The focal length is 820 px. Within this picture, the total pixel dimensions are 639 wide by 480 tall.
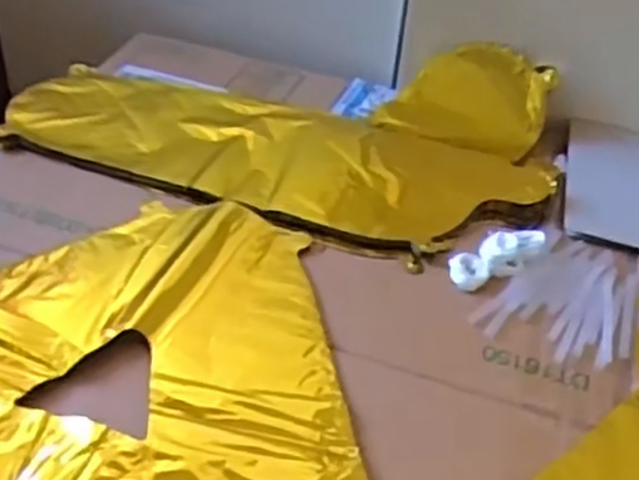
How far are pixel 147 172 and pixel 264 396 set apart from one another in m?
0.223

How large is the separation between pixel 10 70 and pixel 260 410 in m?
0.711

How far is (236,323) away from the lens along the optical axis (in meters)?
0.484

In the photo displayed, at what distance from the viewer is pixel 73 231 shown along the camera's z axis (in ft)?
1.815

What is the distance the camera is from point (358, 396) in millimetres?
453

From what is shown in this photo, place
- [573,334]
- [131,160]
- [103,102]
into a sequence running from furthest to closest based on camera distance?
[103,102] > [131,160] > [573,334]

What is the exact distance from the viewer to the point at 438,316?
1.658 ft

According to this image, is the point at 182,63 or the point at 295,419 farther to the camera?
the point at 182,63

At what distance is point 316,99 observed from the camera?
0.731 meters

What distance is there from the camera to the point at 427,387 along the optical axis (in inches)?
18.25

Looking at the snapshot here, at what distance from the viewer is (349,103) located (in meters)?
0.722

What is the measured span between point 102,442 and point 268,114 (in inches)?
13.32

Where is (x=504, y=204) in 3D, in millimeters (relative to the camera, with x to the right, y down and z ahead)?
(136, -26, 597)

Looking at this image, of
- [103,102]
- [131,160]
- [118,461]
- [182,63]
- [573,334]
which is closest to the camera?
[118,461]

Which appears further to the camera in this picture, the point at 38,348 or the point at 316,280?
the point at 316,280

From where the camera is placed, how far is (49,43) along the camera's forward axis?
1000mm

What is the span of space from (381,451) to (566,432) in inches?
4.10

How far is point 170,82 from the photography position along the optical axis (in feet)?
2.365

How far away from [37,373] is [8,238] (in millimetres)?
132

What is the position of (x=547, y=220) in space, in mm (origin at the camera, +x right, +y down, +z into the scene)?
(167, -14, 594)

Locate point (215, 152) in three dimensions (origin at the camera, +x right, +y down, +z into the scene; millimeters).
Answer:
(-79, -66, 621)
